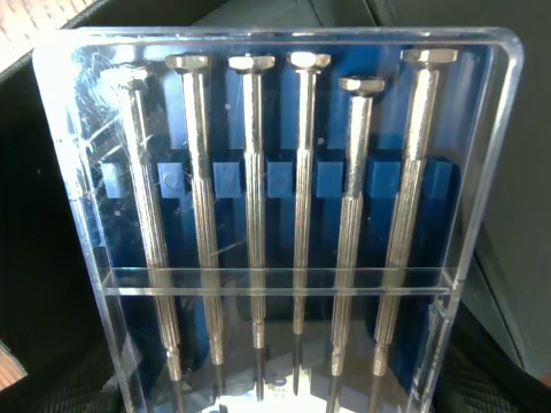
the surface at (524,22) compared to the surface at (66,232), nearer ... The surface at (524,22).
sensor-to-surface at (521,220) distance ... 15 cm.
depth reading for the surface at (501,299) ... 15 cm.
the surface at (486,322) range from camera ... 16 cm.
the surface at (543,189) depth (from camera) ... 15 cm.
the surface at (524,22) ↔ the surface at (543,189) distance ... 6 cm.
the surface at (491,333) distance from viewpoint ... 16 cm.
